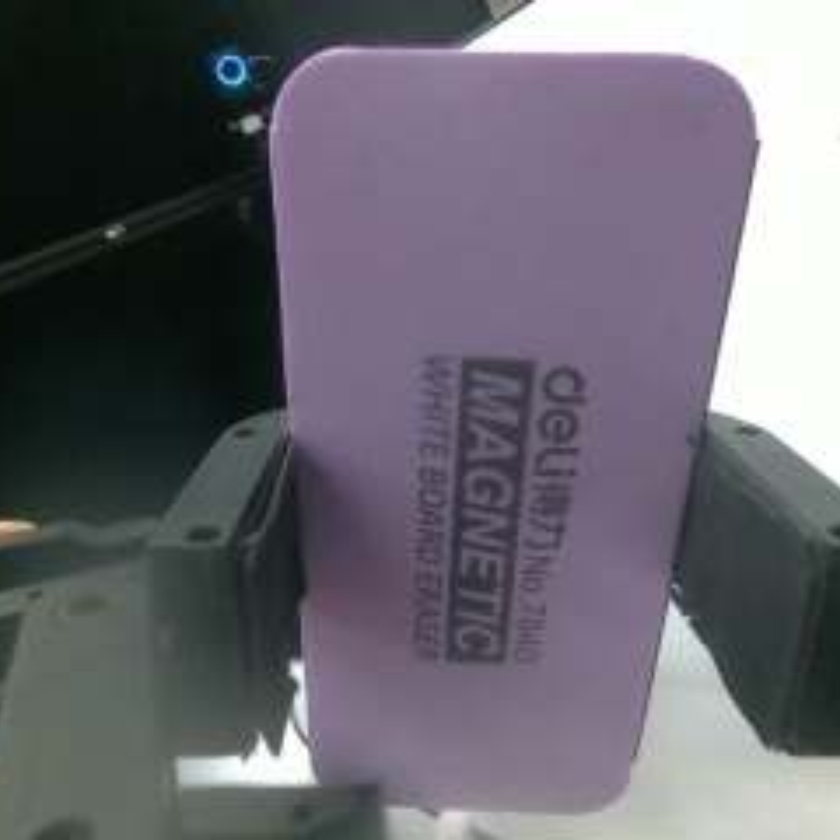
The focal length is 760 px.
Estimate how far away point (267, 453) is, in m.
0.082
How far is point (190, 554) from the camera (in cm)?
6.5
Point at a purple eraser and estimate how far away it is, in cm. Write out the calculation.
Position in the image: (516, 187)
Endpoints: (291, 426), (690, 436)
Span in the image = √((690 − 291)² + (436 − 426)²) = 399 px
Actual span ≈ 4.4 cm
Distance = focal length × actual span / span in the image = 760 × 4.4 / 399 = 8.4 cm
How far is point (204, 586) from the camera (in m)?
0.066
